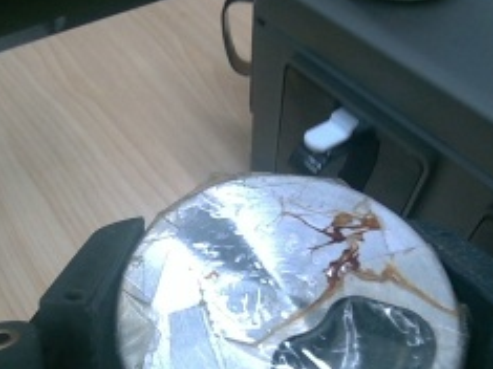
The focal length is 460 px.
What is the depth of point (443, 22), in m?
0.213
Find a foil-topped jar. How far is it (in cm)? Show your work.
Pixel: (290, 332)
Endpoints: (118, 321), (462, 321)
Apparent size = 462 - 118 = 344 px
True size ≈ 4.8 cm
Depth = focal length * true size / apparent size = 460 * 4.8 / 344 = 6.4 cm
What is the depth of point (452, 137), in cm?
15.9
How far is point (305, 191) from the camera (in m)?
0.074
